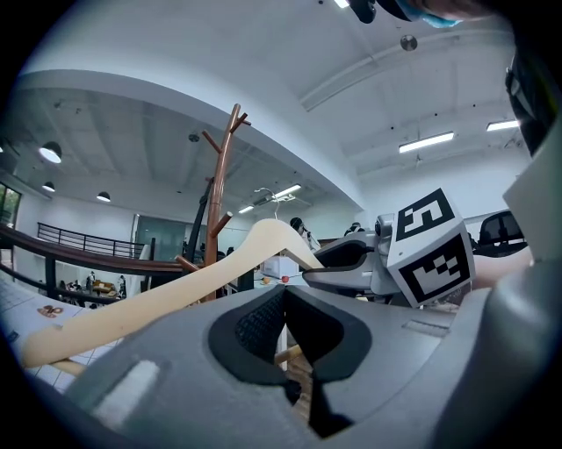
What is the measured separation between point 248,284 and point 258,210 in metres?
4.07

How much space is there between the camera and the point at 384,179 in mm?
2495

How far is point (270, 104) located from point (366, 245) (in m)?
1.69

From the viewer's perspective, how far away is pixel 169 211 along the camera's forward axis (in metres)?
3.39

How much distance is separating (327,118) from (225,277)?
244.0 centimetres

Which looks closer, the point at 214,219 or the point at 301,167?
the point at 214,219

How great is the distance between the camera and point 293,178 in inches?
137.47

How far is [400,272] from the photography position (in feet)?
0.26

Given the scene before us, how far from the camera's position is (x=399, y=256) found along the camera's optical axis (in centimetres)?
7.9

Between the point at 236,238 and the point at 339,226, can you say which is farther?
the point at 236,238

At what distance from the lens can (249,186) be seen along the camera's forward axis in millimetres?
3878

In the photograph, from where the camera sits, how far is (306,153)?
4.941 ft

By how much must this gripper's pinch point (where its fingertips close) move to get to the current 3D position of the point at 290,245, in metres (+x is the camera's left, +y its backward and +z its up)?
(-0.002, -0.056, 0.025)

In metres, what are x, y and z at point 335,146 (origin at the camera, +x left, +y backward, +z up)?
(-0.965, -2.129, 1.398)

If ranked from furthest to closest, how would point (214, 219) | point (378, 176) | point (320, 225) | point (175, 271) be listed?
point (320, 225)
point (378, 176)
point (175, 271)
point (214, 219)

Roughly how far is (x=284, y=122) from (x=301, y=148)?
1.195 ft

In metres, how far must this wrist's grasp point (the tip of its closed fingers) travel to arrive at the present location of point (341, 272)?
0.07

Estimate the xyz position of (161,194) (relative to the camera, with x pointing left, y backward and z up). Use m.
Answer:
(3.694, -3.188, 0.867)

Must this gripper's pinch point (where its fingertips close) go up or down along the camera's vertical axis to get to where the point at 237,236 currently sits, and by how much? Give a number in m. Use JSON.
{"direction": "down", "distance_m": 0.456}

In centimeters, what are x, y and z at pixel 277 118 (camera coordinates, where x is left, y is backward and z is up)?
(5.3, -122.5, 112.9)

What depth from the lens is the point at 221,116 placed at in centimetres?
85.9

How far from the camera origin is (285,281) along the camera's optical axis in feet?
4.08

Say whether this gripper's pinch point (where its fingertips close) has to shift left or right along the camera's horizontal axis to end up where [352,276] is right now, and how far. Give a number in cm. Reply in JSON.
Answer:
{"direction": "right", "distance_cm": 7.1}

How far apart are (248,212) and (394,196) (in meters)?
4.58

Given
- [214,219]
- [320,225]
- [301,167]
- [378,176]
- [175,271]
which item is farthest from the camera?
[320,225]

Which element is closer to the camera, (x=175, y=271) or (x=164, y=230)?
(x=175, y=271)

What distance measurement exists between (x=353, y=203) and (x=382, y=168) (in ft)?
4.03
